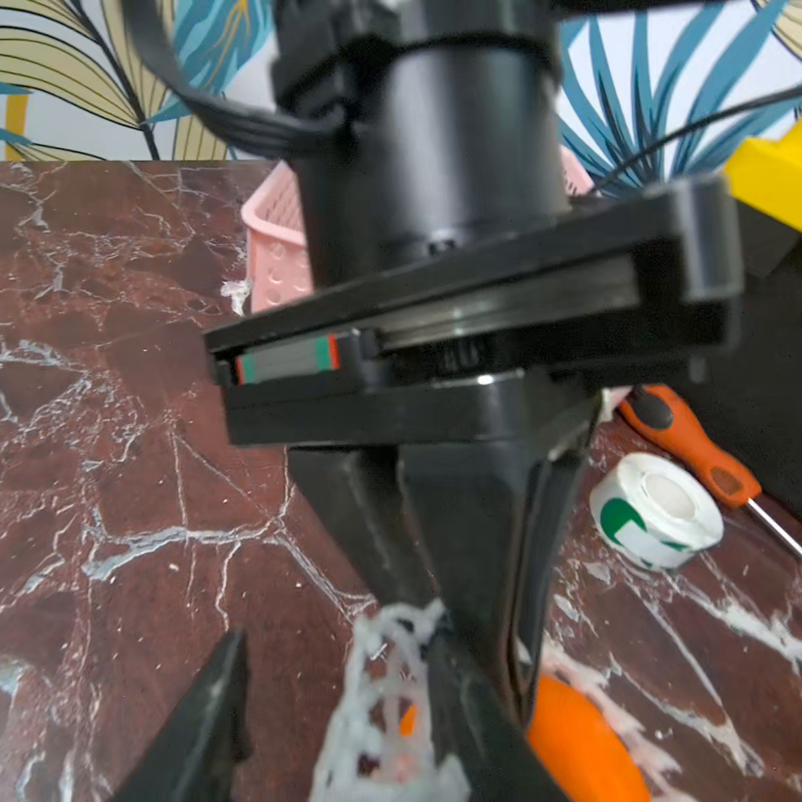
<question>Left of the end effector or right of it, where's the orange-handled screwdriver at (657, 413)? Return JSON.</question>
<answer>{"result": "right"}</answer>
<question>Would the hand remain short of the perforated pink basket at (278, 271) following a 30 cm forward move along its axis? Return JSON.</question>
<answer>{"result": false}</answer>
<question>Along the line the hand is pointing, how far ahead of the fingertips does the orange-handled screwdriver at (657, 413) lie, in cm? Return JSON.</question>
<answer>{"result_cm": 19.9}</answer>
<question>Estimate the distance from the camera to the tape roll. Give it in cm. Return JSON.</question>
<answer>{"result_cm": 22.7}</answer>
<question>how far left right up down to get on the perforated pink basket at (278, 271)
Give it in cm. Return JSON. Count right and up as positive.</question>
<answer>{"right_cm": -3.6, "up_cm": 3.1}</answer>
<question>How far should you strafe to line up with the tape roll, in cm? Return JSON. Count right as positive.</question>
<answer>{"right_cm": 16.0}</answer>
